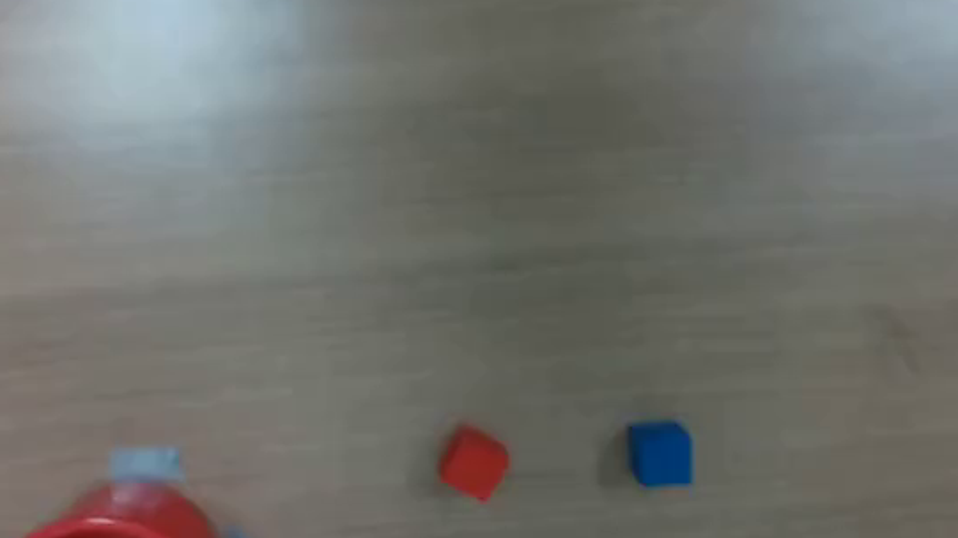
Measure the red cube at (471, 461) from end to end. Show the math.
Real size: about 3.0 cm
Edge pixels: (446, 449), (502, 477)
Apparent size = sqrt((502 - 446)^2 + (477 - 449)^2) = 63 px
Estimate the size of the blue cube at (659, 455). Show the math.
Real size: about 3.2 cm
Edge pixels: (659, 422), (659, 485)
Apparent size = 485 - 422 = 63 px
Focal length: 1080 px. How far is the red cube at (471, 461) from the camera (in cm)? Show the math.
Distance from the camera = focal length * real size / apparent size = 1080 * 3.0 / 63 = 51.4 cm
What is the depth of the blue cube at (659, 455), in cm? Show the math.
Distance from the camera = focal length * real size / apparent size = 1080 * 3.2 / 63 = 54.9 cm
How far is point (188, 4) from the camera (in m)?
0.50
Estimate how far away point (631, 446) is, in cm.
54.8
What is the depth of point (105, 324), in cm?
52.1
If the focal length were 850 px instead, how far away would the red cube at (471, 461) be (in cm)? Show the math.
Distance from the camera = focal length * real size / apparent size = 850 * 3.0 / 63 = 40.5 cm
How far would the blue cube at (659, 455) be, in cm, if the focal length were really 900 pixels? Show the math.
Distance from the camera = focal length * real size / apparent size = 900 * 3.2 / 63 = 45.7 cm
